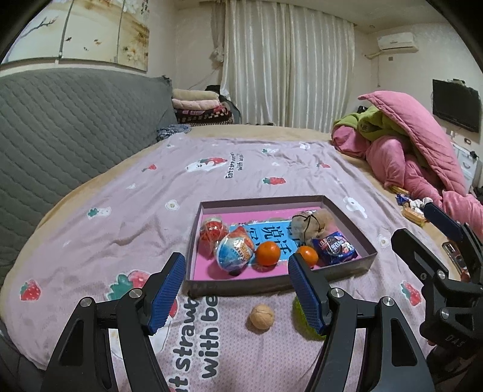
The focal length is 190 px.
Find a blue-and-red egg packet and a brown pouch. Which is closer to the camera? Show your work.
Blue-and-red egg packet: at (235, 252), depth ≈ 25.2 cm
Brown pouch: at (312, 225), depth ≈ 30.9 cm
Comparison: 25.2 < 30.9
Closer: blue-and-red egg packet
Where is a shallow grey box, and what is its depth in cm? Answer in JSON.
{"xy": [278, 285], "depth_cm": 23.5}
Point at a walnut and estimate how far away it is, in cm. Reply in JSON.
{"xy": [262, 313], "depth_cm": 19.3}
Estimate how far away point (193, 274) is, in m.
0.261
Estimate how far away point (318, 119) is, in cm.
253.6
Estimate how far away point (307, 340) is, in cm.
17.6
